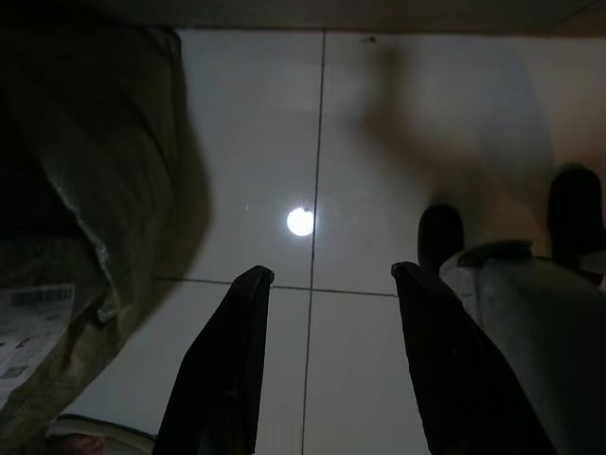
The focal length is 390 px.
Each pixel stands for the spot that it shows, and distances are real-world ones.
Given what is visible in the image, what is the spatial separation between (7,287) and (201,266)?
1.320 feet

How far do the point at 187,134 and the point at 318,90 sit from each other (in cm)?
22.8

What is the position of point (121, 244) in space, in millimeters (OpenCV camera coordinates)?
(-184, 21, 379)

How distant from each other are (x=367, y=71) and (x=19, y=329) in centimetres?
54.2

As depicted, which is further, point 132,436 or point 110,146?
point 132,436

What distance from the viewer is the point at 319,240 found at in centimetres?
65.1

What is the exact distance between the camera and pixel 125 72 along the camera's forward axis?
1.528 feet

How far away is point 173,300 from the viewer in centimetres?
68.8

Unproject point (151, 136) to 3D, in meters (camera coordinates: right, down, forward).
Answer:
(-0.197, -0.111, 0.486)

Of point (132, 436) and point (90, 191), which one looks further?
point (132, 436)

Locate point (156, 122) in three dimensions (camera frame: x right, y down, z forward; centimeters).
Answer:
(-19.8, -13.4, 50.6)

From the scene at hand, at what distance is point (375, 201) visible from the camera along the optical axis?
2.073ft

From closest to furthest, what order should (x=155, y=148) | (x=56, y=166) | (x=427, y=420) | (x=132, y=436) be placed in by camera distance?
(x=427, y=420), (x=56, y=166), (x=155, y=148), (x=132, y=436)

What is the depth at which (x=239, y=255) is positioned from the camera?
66.6cm

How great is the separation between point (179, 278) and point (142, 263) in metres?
0.26

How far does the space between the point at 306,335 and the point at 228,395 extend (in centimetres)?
64.4

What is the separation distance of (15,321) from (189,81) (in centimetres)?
45.7

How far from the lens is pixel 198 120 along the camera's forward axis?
0.63 m

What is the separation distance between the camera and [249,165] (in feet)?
2.10

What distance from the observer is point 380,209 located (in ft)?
2.08

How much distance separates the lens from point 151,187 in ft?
1.53

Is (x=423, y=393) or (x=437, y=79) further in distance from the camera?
(x=437, y=79)

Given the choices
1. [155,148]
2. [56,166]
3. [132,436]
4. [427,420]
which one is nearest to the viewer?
[427,420]
